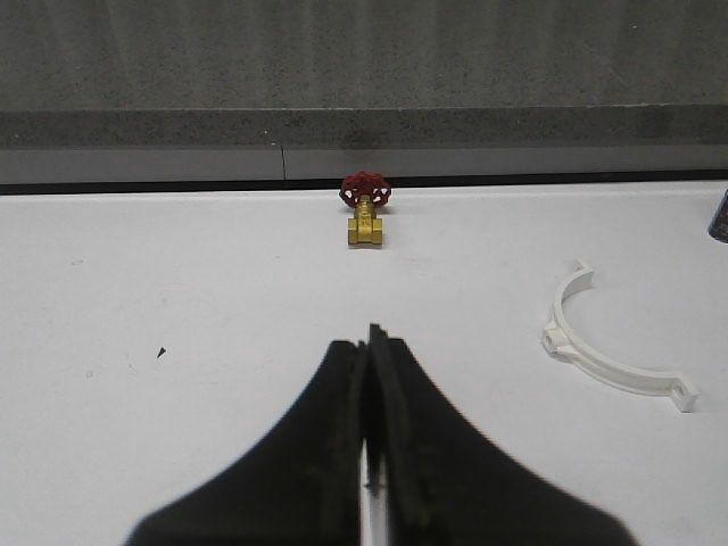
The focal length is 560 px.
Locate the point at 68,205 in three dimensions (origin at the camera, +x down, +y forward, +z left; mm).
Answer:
(-45, 595, 313)

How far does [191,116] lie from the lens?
0.559 m

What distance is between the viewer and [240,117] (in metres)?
0.562

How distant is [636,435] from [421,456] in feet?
1.217

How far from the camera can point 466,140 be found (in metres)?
0.586

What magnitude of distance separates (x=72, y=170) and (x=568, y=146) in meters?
0.537

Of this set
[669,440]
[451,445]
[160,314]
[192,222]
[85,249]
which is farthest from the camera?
[192,222]

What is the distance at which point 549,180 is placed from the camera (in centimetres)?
63.6

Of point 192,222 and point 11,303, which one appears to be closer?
point 11,303

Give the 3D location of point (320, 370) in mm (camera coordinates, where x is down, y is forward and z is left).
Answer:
(24, 108, 9)

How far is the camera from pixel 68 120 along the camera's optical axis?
0.557 metres

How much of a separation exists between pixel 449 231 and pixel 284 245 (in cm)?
16.6

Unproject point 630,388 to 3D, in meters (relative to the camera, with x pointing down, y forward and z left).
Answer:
(0.102, 0.409, -0.193)

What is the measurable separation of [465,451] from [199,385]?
0.371 meters

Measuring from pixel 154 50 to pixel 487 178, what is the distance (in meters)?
0.428

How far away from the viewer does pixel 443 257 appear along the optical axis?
20.98 inches

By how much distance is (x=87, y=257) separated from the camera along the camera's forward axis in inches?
20.81

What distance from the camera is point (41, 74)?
62.3cm

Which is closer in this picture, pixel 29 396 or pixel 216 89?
pixel 29 396

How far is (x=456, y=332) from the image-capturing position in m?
0.457

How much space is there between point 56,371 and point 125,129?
256mm

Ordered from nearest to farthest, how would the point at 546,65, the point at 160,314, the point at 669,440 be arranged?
1. the point at 669,440
2. the point at 160,314
3. the point at 546,65

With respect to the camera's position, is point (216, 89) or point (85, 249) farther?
point (216, 89)
